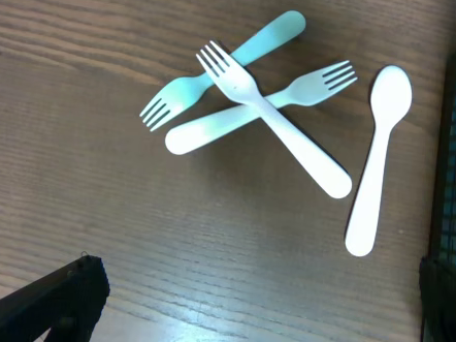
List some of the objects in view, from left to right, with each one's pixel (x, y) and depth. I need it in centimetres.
- light teal plastic fork: [182, 93], 26.7 cm
- white plastic fork: [228, 75], 27.1 cm
- white plastic fork: [313, 88], 27.8 cm
- white plastic spoon: [391, 93], 27.9 cm

